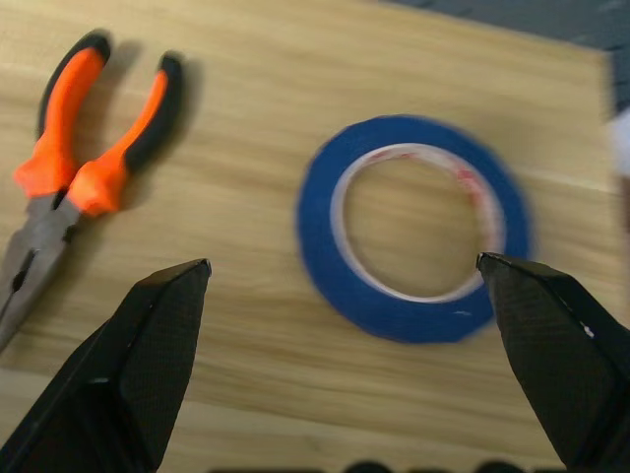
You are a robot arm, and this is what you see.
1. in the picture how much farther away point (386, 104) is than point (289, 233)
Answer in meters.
0.03
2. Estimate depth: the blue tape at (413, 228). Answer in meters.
0.19
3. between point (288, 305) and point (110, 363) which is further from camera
point (288, 305)
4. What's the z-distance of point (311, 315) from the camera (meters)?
0.17
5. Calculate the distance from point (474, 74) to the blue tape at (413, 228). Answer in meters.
0.11
